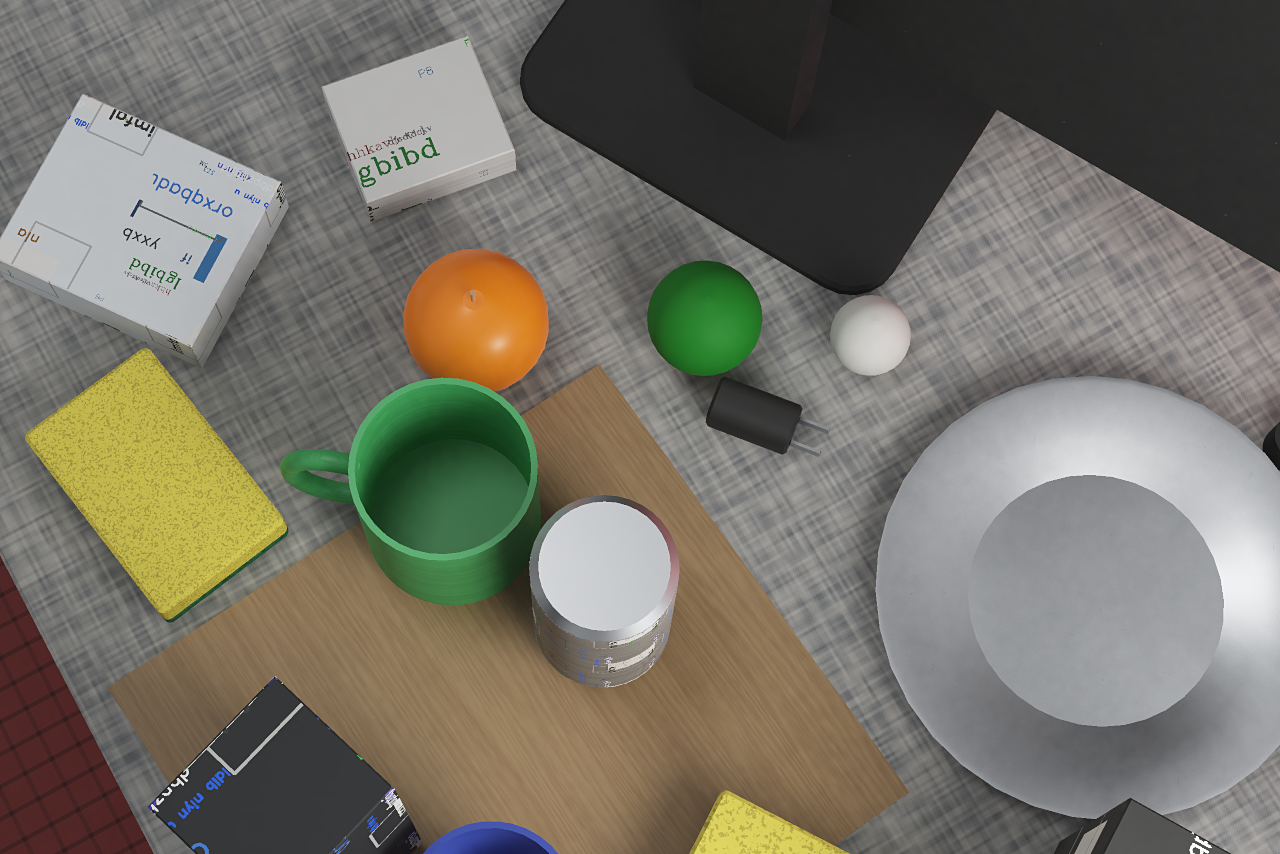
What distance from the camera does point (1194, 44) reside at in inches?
39.66

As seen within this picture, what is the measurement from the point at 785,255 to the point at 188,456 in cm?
31.3

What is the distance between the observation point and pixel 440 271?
1.19 m

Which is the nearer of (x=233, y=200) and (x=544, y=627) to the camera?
(x=544, y=627)

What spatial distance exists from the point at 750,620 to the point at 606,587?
5.58 inches

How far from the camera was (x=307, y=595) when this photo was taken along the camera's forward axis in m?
1.20

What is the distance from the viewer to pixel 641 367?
123.6 centimetres

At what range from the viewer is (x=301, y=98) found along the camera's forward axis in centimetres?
127.2

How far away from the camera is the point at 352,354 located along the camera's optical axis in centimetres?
123.4

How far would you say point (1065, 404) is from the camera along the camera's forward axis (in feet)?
4.00

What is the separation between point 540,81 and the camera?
1.27 meters

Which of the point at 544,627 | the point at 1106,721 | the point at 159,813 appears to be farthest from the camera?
the point at 1106,721

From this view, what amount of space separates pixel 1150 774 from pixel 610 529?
0.29 metres

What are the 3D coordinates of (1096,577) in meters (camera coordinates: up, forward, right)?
(-0.074, 1.207, 0.223)

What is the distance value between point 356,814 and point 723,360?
1.061ft

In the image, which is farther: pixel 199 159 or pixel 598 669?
pixel 199 159

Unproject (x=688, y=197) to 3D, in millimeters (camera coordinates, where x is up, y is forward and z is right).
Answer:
(116, 1251, 25)
